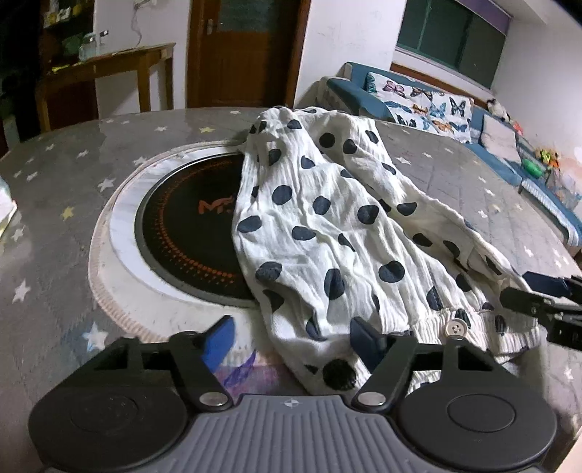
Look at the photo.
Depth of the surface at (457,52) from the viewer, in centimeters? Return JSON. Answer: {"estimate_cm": 213.8}
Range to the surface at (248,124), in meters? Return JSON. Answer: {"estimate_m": 0.414}
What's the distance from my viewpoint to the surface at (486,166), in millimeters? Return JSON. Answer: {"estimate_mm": 529}
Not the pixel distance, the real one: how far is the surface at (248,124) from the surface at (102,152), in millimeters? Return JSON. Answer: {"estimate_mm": 243}
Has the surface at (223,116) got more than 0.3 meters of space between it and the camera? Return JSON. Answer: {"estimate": true}
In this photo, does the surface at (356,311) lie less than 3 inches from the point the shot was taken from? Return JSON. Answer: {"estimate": false}
